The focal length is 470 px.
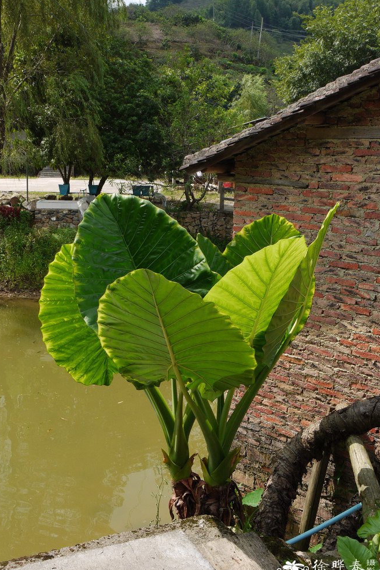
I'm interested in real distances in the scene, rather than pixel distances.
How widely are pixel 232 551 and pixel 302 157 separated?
3349 mm

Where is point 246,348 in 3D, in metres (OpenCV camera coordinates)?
(0.28, 0.31, 2.30)

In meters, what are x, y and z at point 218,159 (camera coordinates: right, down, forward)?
(0.28, -1.22, 4.61)

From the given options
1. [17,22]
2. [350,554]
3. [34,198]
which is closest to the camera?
[350,554]

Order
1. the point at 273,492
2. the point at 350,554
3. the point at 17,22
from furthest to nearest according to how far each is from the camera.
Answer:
1. the point at 17,22
2. the point at 273,492
3. the point at 350,554

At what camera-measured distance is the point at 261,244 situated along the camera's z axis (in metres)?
3.33

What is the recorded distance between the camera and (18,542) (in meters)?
4.80

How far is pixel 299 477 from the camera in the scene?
4.12 metres

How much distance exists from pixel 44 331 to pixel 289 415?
271 centimetres

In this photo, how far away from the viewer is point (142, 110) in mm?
15999

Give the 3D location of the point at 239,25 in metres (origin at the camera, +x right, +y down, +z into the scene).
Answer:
(7.57, -39.45, 71.97)

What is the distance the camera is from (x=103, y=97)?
15.8 meters

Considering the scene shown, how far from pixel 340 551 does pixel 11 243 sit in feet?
41.2

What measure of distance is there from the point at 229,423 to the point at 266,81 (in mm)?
43599

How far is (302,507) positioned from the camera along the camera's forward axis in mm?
4625

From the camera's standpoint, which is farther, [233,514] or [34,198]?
[34,198]

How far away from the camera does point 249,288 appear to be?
8.00ft

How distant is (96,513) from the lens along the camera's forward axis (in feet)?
17.1

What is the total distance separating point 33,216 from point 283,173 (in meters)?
11.3

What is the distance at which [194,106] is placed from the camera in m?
15.5

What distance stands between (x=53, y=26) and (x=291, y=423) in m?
13.4

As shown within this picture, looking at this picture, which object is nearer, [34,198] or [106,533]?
[106,533]
